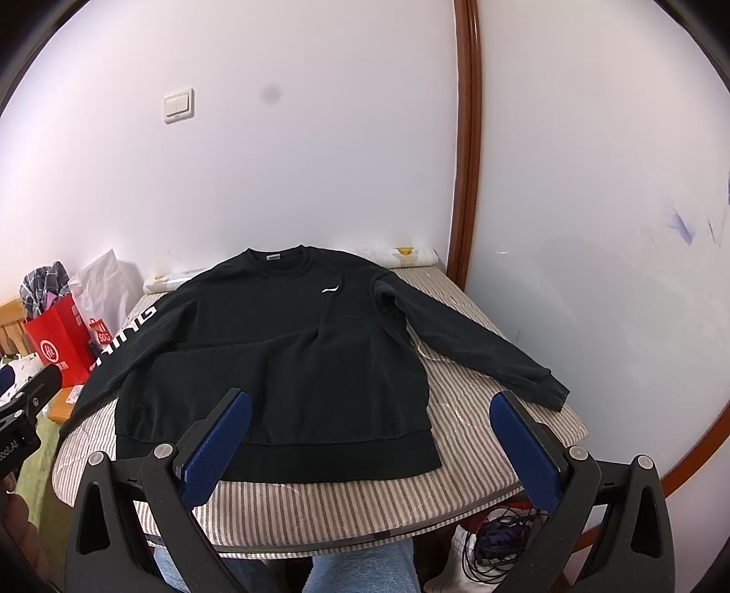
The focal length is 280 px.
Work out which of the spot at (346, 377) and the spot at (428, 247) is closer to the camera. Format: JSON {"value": "spot at (346, 377)"}
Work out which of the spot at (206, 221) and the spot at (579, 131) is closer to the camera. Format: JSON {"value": "spot at (579, 131)"}
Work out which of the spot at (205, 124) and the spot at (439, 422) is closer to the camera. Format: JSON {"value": "spot at (439, 422)"}
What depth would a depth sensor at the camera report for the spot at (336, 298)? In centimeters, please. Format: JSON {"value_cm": 63.3}
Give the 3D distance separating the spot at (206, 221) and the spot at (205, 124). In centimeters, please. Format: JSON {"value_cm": 27.2}
